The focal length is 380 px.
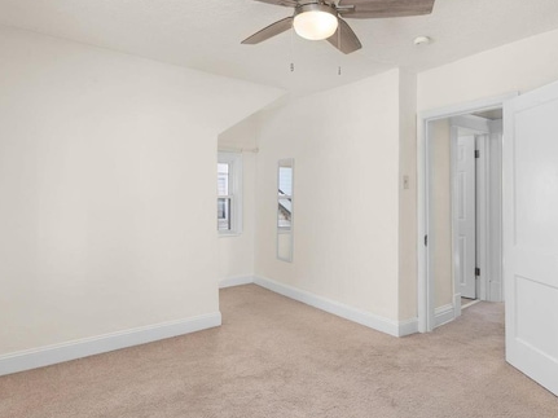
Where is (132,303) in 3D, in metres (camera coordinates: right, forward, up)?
(-1.26, 3.55, -0.82)

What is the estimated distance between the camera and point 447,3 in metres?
2.25

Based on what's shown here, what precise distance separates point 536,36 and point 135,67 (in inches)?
129

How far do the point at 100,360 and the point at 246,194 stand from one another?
10.2 ft

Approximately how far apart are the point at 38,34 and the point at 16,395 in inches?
101

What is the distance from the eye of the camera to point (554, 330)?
7.77ft

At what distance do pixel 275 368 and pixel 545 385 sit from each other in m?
1.87

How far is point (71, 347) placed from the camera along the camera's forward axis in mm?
3268

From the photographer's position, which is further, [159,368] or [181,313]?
[181,313]

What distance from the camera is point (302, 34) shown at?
189 centimetres

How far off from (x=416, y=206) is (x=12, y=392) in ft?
11.2

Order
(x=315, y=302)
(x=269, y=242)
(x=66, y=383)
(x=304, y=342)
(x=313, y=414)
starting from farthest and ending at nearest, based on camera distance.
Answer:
(x=269, y=242) > (x=315, y=302) > (x=304, y=342) > (x=66, y=383) > (x=313, y=414)

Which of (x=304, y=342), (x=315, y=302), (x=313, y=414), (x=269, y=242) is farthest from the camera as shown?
(x=269, y=242)

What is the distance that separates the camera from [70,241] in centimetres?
326

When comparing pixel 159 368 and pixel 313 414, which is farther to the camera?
pixel 159 368

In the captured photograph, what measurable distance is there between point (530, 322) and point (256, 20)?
113 inches

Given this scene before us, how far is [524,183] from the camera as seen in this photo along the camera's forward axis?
8.55ft

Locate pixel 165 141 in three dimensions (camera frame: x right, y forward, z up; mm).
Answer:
(-1040, 3667, 631)

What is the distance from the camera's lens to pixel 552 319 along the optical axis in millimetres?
2392

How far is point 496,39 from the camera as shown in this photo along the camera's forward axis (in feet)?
9.00

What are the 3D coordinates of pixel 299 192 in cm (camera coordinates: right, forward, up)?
(28, 489, 22)

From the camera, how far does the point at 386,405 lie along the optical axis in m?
2.37

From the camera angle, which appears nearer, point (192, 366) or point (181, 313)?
point (192, 366)
